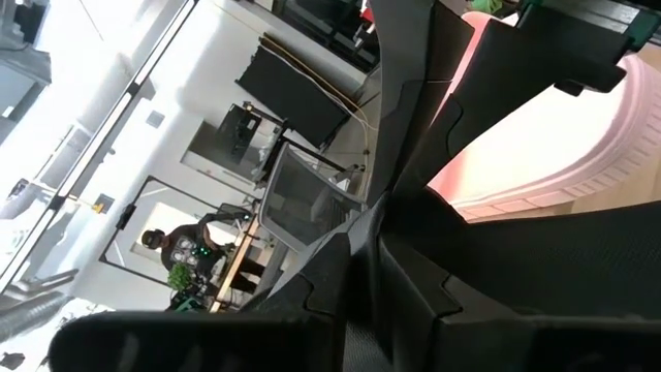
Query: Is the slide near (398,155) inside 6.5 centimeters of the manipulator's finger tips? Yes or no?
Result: yes
